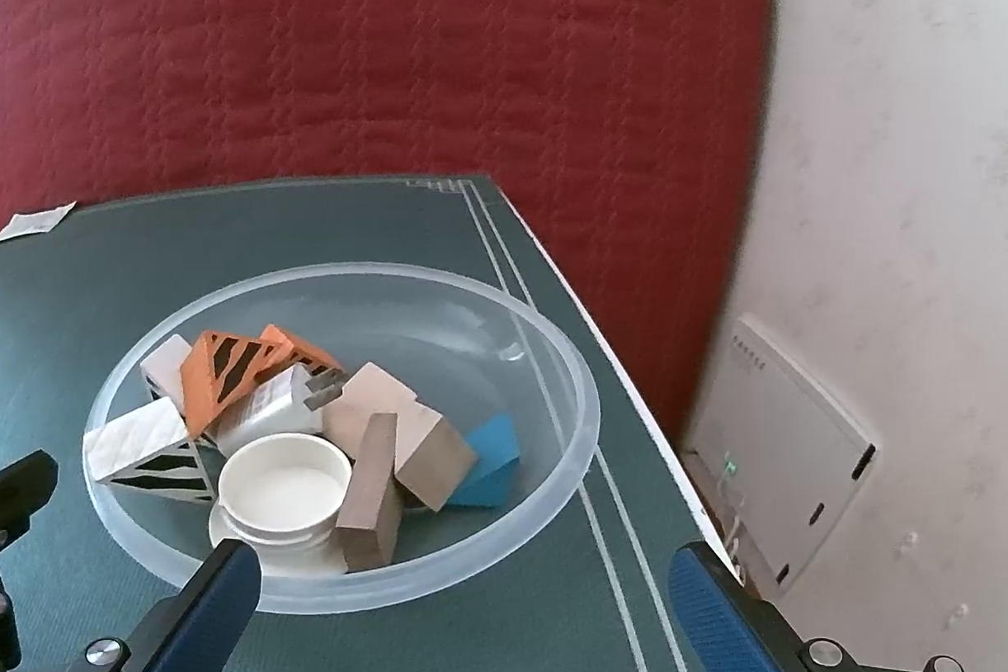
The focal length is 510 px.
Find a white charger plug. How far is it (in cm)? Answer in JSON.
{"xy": [271, 408], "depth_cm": 18.9}
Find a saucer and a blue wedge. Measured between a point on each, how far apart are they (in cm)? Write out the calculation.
Saucer: at (288, 482), depth ~ 17.7 cm
Blue wedge: at (490, 466), depth ~ 19.0 cm
Offset across the image ~ 7.4 cm
Depth offset = 19.0 - 17.7 = 1.3 cm
Distance = sqrt(offset across the image**2 + depth offset**2) = sqrt(7.4**2 + 1.3**2) = 7.5 cm
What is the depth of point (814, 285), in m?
0.652
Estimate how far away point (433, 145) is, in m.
0.641
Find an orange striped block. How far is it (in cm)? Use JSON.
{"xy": [222, 375], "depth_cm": 19.2}
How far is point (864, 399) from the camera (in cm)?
57.1
